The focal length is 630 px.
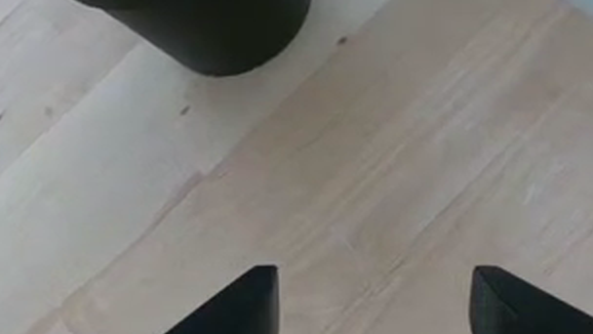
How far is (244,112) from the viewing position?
0.995ft

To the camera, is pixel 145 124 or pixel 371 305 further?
pixel 145 124

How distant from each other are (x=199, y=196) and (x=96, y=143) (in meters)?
0.07

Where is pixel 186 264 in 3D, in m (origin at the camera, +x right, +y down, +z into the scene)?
(-0.049, 0.043, 0.281)

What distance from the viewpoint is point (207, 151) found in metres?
0.30

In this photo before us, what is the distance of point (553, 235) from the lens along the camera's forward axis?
236 millimetres

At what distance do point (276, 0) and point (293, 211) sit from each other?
92 mm

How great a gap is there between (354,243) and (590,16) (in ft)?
0.46

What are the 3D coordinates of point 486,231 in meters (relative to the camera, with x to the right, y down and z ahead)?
(0.075, 0.025, 0.245)

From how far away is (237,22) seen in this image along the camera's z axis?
0.891ft

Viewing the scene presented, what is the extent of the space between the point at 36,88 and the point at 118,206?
9.7 cm

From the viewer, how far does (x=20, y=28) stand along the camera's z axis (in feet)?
1.24

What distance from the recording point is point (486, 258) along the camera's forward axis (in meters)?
0.24

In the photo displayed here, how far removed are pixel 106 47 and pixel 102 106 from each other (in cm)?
3.7

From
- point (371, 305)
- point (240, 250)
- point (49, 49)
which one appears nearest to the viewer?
point (371, 305)

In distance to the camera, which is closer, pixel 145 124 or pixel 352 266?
pixel 352 266

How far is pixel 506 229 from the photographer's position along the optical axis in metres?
0.24

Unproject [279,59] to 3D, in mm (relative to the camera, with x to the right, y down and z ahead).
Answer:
(-8, -52, 309)

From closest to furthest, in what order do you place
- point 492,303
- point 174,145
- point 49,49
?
point 492,303 < point 174,145 < point 49,49

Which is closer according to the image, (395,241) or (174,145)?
(395,241)

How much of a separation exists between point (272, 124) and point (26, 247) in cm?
13.6

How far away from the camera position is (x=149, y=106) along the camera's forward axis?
1.060ft

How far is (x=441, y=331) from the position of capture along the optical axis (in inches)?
9.27
